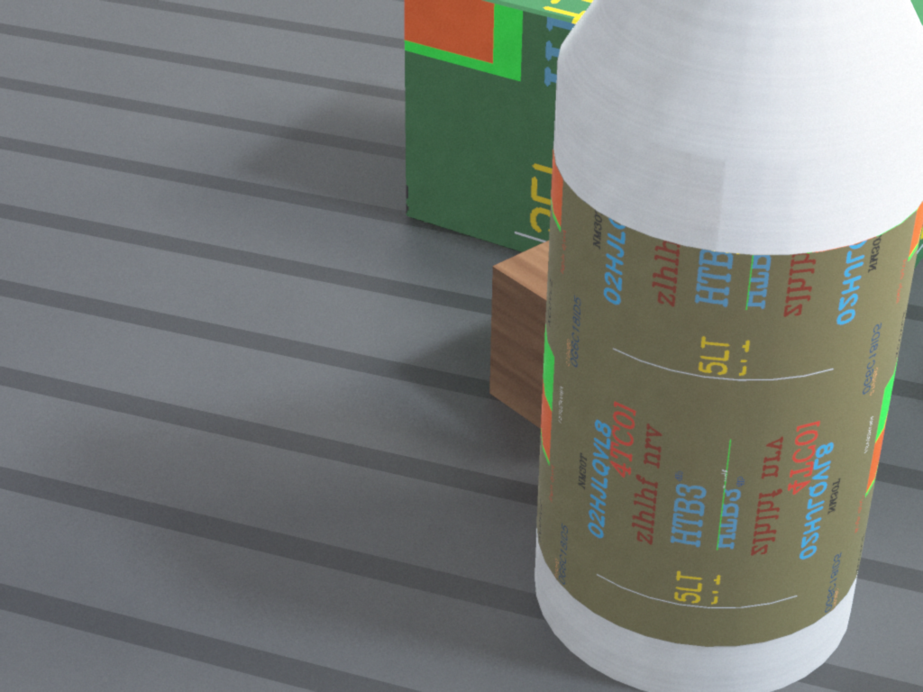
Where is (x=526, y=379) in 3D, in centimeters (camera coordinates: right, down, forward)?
(1.6, 0.8, 42.9)

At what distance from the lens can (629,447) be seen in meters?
0.33

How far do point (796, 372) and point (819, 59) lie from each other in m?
0.06

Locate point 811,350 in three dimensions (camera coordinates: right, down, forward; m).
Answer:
(0.061, 0.001, 0.313)

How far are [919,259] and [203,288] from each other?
0.20m

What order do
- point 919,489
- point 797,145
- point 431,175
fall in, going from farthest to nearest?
point 431,175 > point 919,489 > point 797,145

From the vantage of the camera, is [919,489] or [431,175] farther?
[431,175]

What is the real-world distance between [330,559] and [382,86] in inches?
8.82

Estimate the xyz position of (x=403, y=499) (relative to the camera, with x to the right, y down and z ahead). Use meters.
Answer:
(-0.013, 0.035, 0.411)

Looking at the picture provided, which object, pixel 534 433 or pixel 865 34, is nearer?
pixel 865 34

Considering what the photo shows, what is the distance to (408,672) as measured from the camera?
0.37 m

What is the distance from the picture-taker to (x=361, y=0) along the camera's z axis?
630 mm

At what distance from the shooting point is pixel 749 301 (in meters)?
0.30

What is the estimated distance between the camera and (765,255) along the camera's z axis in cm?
30.0

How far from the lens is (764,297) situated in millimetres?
305

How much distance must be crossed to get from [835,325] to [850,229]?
1.9 centimetres

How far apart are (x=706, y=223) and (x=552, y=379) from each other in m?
0.06

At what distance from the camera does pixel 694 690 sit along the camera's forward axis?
360mm

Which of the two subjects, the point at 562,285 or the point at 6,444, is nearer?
the point at 562,285

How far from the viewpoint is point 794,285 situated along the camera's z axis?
0.30 meters

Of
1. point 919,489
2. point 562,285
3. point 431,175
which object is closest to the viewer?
point 562,285

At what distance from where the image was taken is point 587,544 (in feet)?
1.16
